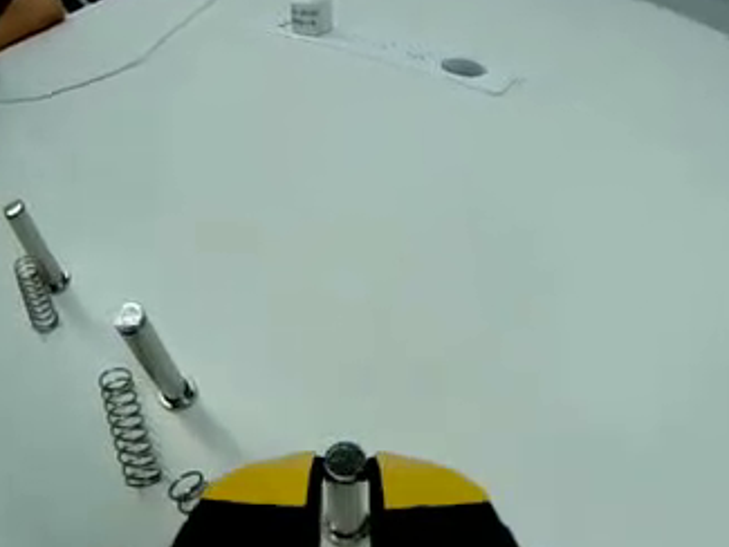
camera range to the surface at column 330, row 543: 14.8 cm.
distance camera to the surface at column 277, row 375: 19.4 cm.
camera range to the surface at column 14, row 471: 15.2 cm.
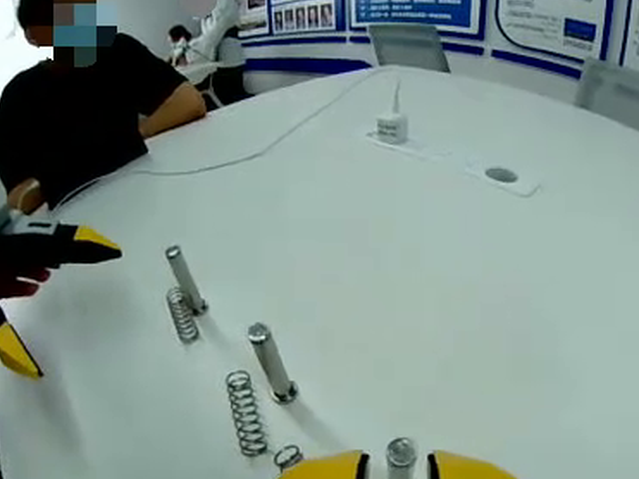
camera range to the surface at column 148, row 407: 20.3 cm.
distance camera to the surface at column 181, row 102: 74.6 cm.
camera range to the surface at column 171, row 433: 18.7 cm.
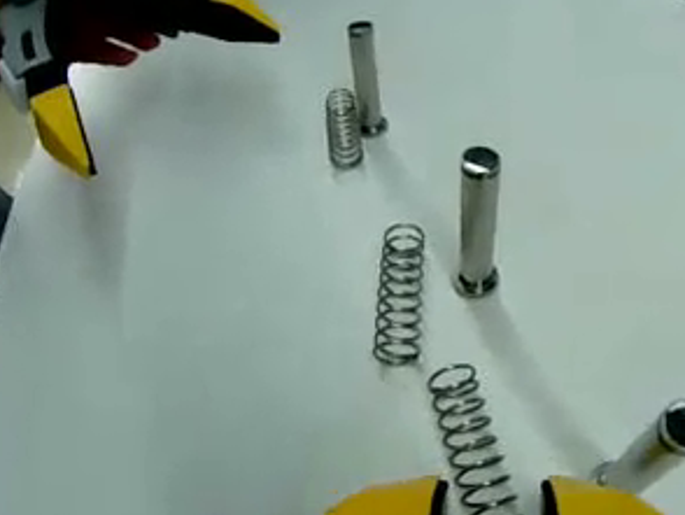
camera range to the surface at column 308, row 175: 22.9 cm.
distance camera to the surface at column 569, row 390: 13.9 cm.
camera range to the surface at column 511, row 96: 24.7 cm.
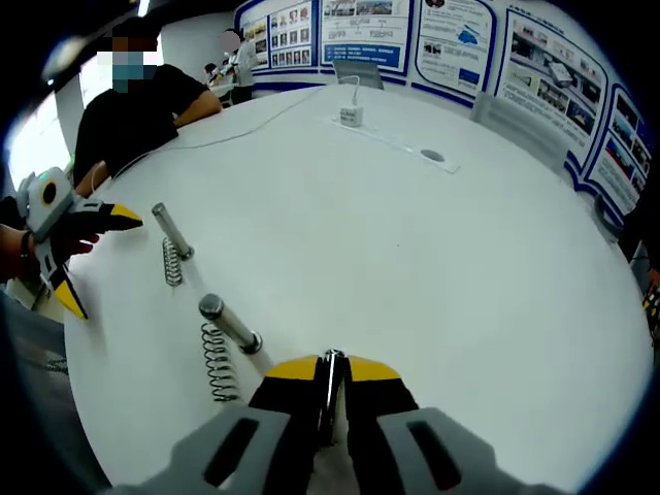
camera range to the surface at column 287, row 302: 14.4 cm.
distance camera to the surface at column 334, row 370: 10.5 cm.
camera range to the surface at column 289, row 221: 19.3 cm.
